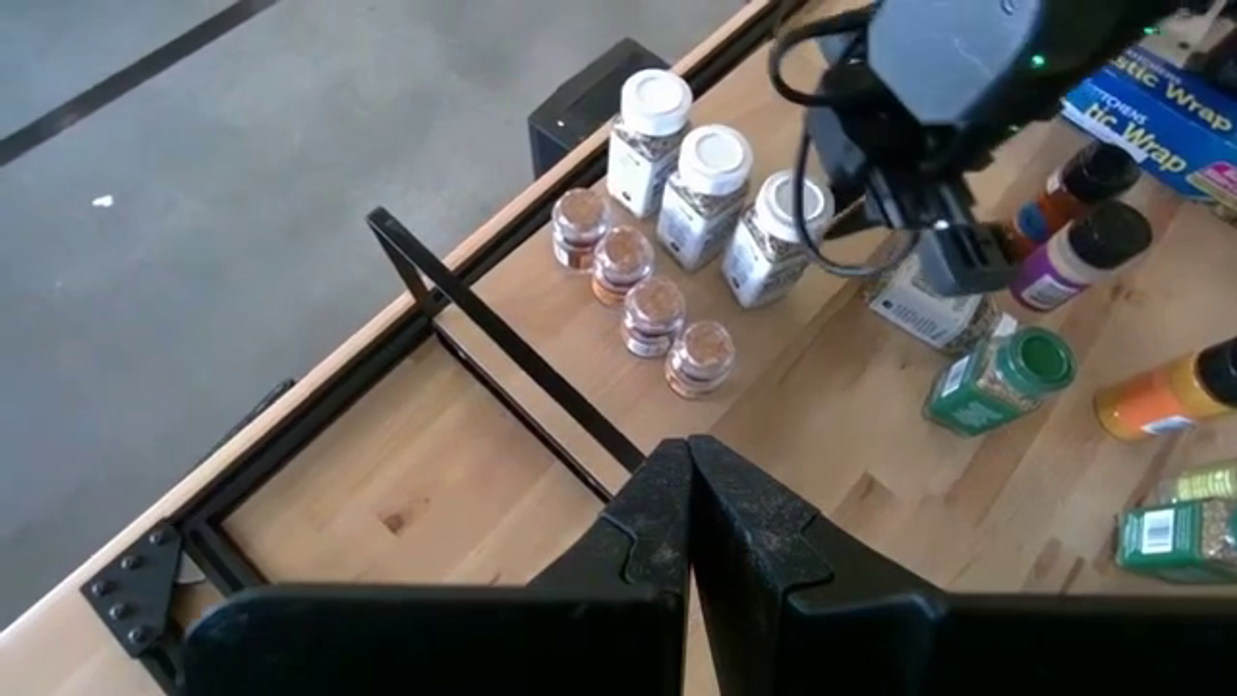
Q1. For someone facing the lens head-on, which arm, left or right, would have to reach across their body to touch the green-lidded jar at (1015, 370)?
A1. right

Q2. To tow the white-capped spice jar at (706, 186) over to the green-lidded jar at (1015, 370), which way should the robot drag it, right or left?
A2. right

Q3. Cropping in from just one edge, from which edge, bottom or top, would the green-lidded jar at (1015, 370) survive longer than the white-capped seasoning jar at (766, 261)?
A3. top

